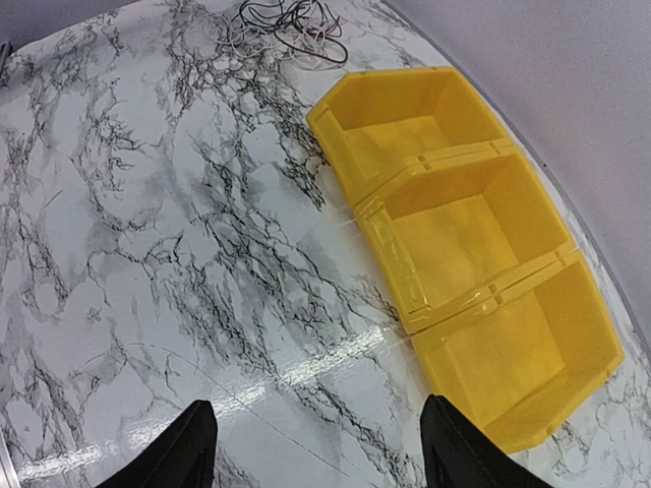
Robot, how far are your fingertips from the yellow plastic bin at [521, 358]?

29.0 cm

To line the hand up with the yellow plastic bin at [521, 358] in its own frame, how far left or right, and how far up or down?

20.1 cm right; 14.5 cm down

